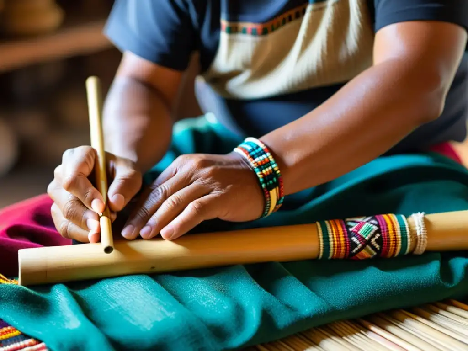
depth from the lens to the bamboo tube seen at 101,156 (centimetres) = 95
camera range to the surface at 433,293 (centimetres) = 89
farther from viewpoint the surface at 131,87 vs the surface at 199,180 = surface at 131,87
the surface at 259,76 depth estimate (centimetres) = 111
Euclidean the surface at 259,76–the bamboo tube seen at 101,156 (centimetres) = 26
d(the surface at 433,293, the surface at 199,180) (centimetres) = 27
